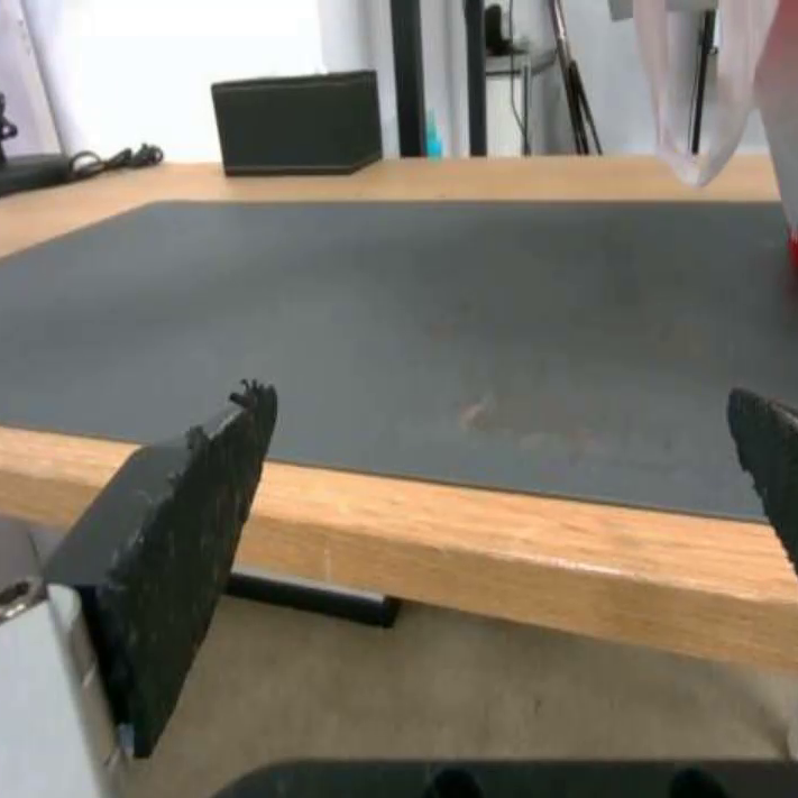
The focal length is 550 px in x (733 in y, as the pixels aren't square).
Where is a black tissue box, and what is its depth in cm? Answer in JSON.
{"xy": [300, 125], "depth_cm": 73.5}
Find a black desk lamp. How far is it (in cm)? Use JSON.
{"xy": [5, 175], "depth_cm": 78.1}
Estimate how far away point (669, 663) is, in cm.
113.2
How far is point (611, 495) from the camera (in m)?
0.232
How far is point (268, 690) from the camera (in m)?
1.142
